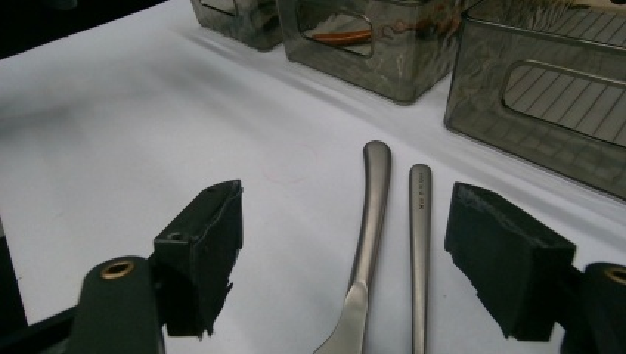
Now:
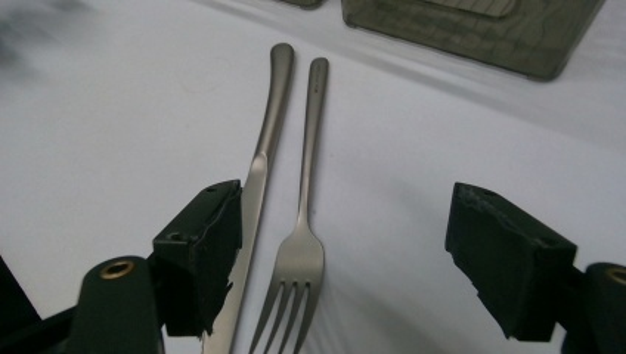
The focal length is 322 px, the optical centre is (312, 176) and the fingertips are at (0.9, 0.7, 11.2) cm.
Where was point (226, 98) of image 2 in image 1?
[313, 196]
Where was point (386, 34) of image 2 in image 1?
[495, 146]
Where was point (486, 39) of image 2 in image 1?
out of view
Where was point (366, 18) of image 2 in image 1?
[470, 125]
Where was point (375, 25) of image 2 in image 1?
[480, 134]
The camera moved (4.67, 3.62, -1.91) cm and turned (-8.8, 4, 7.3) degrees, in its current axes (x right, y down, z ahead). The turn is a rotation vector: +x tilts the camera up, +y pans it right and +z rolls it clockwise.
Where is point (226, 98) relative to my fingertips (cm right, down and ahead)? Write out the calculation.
Match in image 1: (313, 196)
Lens distortion: small
With the camera's turn undone = (313, 196) rotated by (8.8, -4, -7.3) degrees = (290, 148)
Disparity in x = 290 - 226 = 64 px
Pixels from centre = 290 - 312 = -22 px
Depth = (focal length * move right - pixels from centre * move ahead) / disparity = (322 * 4.67 - (-22) * (-1.91)) / 64 = (1503.74 - 42.02) / 64 = 1461.72 / 64 = 22.8 cm
Right of the camera = (x - centre x) * depth / focal length = (226 - 312) * 22.8 / 322 = -6.1 cm
Down from the camera = (y - centre y) * depth / focal length = (98 - 176) * 22.8 / 322 = -5.5 cm
Offset = (right, down, depth) - fingertips = (-6.1, -5.5, 22.8) - (0.9, 0.7, 11.2) = (-7.0, -6.2, 11.6) cm
Between the fingers? no
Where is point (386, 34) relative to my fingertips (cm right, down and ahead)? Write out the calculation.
Match in image 1: (495, 146)
Lens distortion: small
With the camera's turn undone = (495, 146) rotated by (8.8, -4, -7.3) degrees = (463, 75)
Disparity in x = 463 - 386 = 77 px
Pixels from centre = 463 - 312 = 151 px
Depth = (focal length * move right - pixels from centre * move ahead) / disparity = (322 * 4.67 - 151 * (-1.91)) / 77 = (1503.74 - (-288.41)) / 77 = 1792.15 / 77 = 23.3 cm
Right of the camera = (x - centre x) * depth / focal length = (386 - 312) * 23.3 / 322 = 5.4 cm
Down from the camera = (y - centre y) * depth / focal length = (34 - 176) * 23.3 / 322 = -10.3 cm
Offset = (right, down, depth) - fingertips = (5.4, -10.3, 23.3) - (0.9, 0.7, 11.2) = (4.5, -11.0, 12.1) cm
Between the fingers? no
